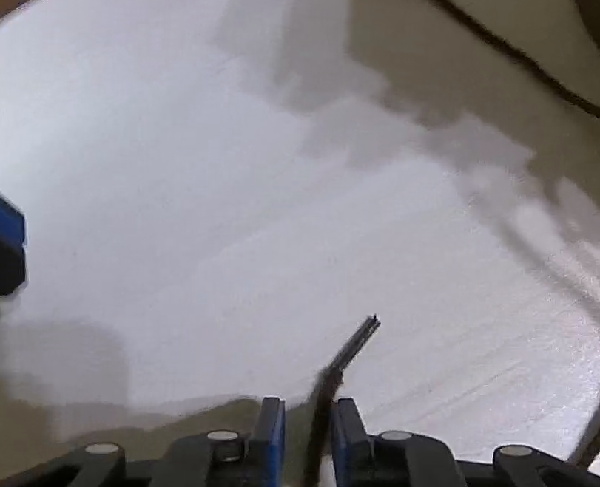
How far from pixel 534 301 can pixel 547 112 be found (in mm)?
84

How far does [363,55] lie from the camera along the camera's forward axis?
0.245 meters

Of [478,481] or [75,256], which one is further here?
[75,256]

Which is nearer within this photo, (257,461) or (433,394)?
(257,461)

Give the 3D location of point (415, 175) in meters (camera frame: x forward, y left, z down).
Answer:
(0.221, -0.047, -0.028)

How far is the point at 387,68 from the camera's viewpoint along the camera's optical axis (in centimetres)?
24.0

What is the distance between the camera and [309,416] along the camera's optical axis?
0.192 m

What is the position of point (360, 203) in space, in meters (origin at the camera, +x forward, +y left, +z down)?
(0.222, -0.024, -0.016)

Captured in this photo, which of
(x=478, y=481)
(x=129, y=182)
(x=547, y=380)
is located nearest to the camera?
(x=478, y=481)

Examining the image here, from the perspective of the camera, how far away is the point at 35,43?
290 millimetres

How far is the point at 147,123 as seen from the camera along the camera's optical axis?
25.5cm

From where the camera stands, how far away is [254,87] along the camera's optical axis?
0.822 feet

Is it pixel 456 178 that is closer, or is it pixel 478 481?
pixel 478 481

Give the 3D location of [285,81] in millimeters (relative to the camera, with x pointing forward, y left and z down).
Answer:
(248, 7, -75)

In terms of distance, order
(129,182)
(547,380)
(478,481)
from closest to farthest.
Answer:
(478,481) → (547,380) → (129,182)

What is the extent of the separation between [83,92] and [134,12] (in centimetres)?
5.6

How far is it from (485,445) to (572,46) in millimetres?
182

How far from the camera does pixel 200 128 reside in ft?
0.816

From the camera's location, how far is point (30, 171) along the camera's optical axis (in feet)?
0.842

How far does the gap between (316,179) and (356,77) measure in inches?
2.11

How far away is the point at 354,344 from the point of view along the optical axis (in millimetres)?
198

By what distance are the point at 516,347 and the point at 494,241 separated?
0.042 m

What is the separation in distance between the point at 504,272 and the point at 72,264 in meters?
0.181
